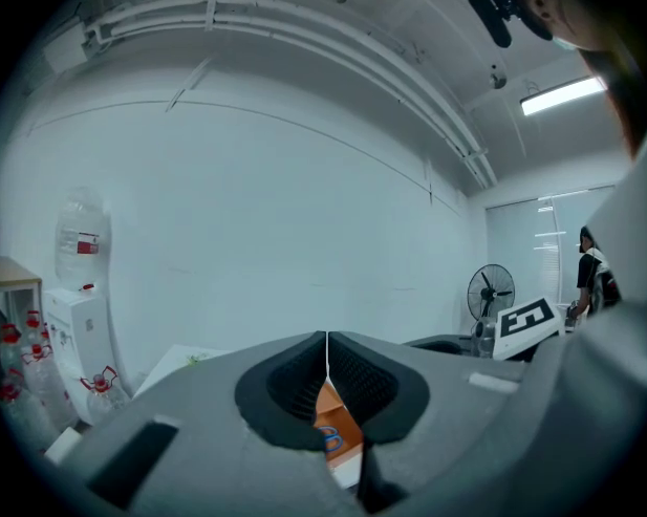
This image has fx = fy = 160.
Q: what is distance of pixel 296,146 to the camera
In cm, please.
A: 92.9 cm.
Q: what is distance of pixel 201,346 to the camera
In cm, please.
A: 67.5 cm.
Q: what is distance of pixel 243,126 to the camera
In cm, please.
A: 78.0 cm.
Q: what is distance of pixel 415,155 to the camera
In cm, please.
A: 153.4 cm.
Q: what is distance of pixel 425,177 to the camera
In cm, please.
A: 157.5 cm.
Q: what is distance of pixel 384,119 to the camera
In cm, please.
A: 134.7 cm.
